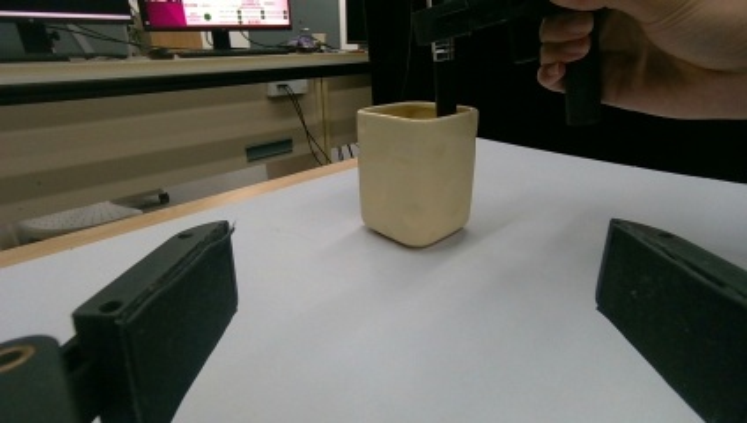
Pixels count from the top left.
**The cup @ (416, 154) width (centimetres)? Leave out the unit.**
9.6

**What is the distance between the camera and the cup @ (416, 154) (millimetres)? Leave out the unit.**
285

